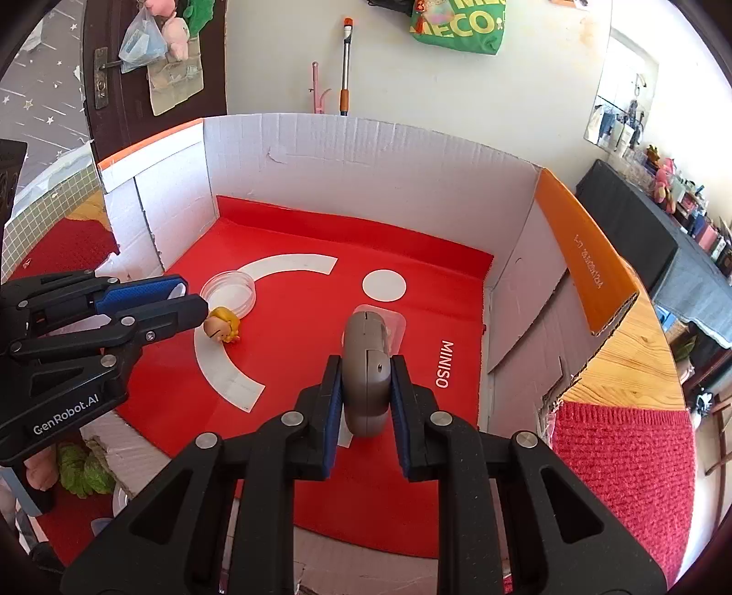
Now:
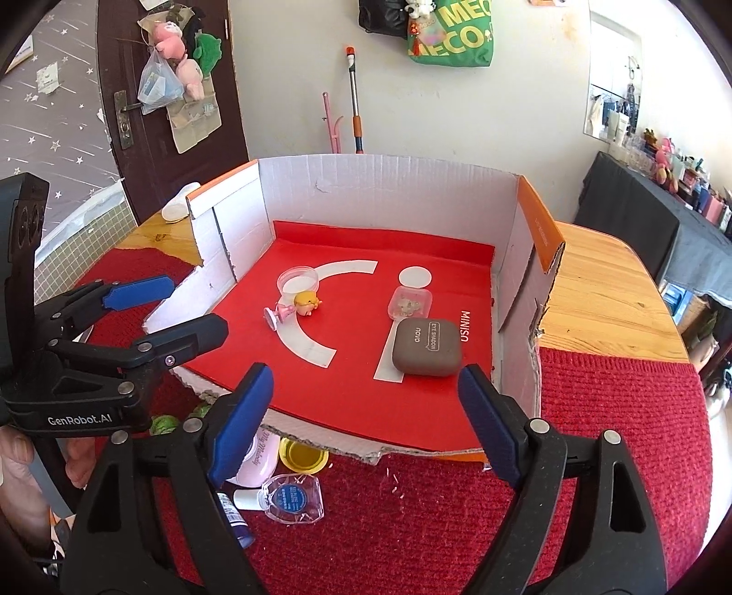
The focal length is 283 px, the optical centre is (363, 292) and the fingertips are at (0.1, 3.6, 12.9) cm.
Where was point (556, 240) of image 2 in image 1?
[622, 285]
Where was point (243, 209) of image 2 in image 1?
[177, 180]
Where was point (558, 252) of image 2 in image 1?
[624, 307]
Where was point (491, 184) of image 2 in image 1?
[501, 171]
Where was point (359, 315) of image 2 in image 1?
[304, 333]
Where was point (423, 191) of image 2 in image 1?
[408, 171]
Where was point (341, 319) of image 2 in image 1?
[279, 338]
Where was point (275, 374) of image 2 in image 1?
[181, 412]
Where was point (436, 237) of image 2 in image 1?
[418, 234]
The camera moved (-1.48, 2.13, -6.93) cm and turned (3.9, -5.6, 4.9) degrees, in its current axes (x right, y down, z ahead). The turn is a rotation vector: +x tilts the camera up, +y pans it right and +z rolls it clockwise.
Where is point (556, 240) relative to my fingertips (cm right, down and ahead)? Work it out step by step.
In image 1: (622, 285)
Lens distortion: too large to triangulate
Depth ≈ 12.2 cm
Right of the camera ≈ 10.1 cm
Down from the camera ≈ -2.7 cm
Offset = (right, down, depth) - fingertips = (10.1, -2.7, 12.2) - (0.1, 3.6, 12.9) = (10.0, -6.3, -0.7) cm
Would the fingertips close on that exact spot? no
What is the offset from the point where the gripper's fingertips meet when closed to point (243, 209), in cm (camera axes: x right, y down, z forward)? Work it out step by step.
In image 1: (177, 180)
Lens distortion: too large to triangulate
Depth ≈ 27.6 cm
Right of the camera ≈ -13.0 cm
Down from the camera ≈ -8.9 cm
Offset = (right, down, depth) - fingertips = (-13.0, -8.9, 27.6) - (0.1, 3.6, 12.9) = (-13.1, -12.5, 14.7) cm
Would the fingertips close on that exact spot? no
